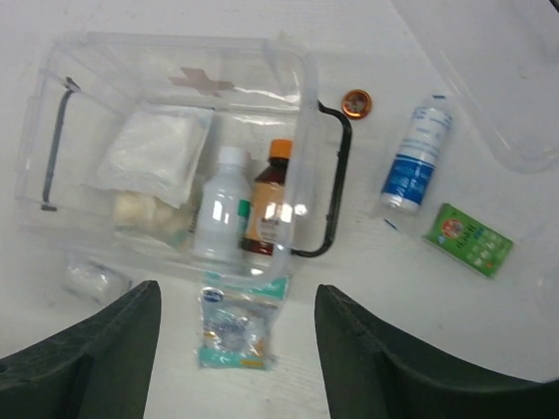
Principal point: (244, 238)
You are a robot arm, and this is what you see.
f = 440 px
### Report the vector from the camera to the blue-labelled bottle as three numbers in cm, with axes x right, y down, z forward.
(13.7, -6.2, 34.5)

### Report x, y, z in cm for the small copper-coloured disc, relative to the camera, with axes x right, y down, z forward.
(9.9, -12.0, 38.4)

